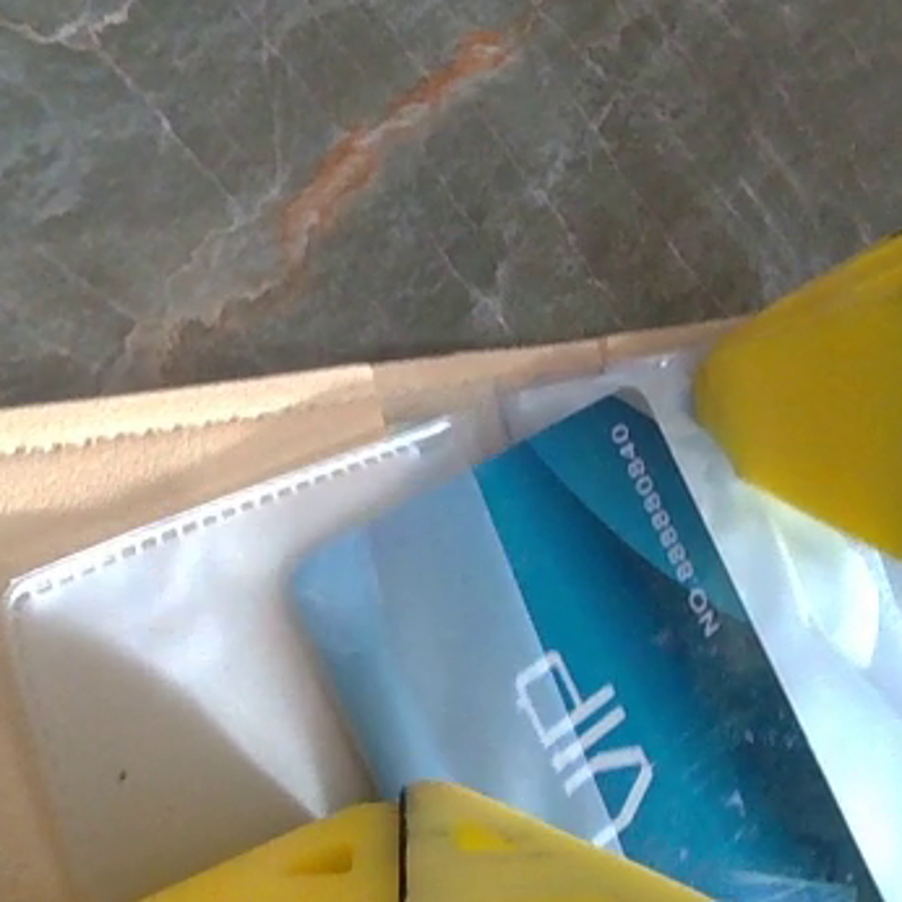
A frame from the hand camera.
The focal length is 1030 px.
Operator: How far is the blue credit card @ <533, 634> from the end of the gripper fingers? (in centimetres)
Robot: 2.5 centimetres.
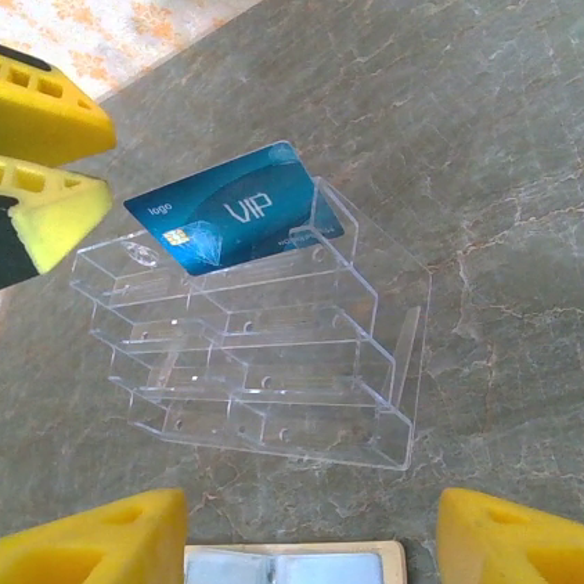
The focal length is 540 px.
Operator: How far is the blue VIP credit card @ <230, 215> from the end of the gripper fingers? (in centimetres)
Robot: 16.8 centimetres.
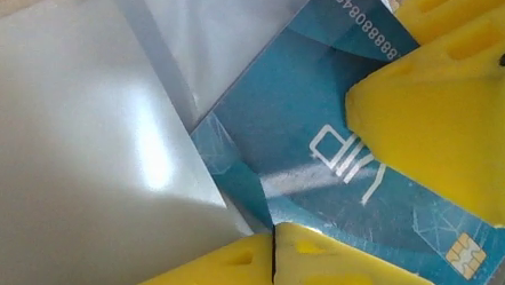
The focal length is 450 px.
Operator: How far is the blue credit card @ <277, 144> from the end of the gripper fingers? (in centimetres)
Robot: 2.2 centimetres.
